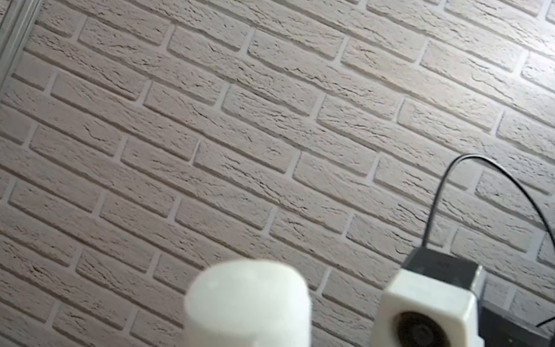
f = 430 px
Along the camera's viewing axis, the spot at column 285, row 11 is 0.68 m out.
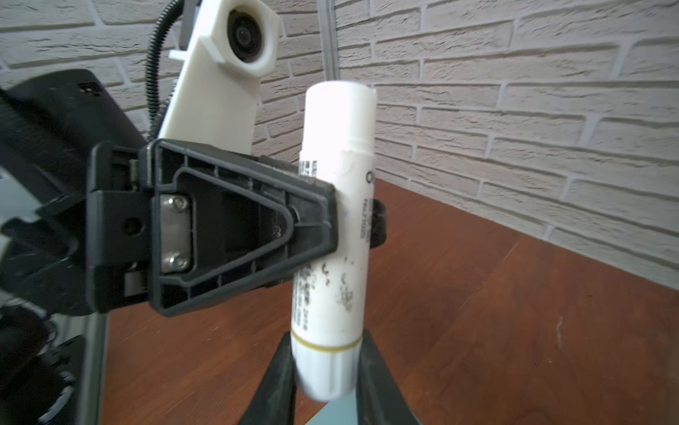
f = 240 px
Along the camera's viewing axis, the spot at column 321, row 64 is 0.74 m out.
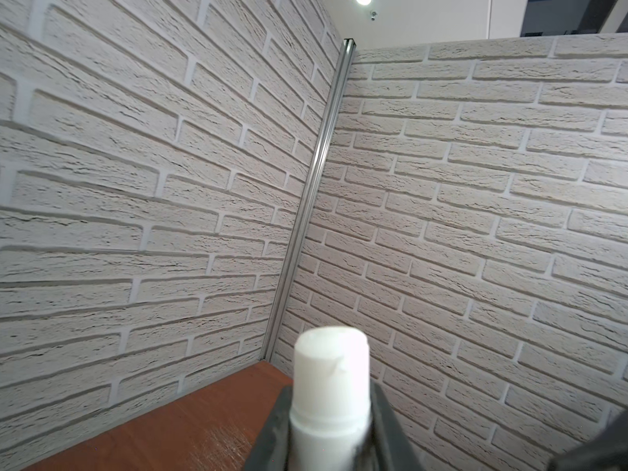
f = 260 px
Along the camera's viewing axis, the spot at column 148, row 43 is 0.42 m out.
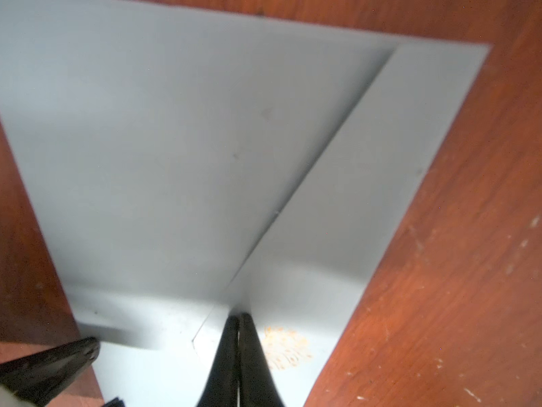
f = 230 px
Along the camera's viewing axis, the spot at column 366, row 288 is 0.09 m out.
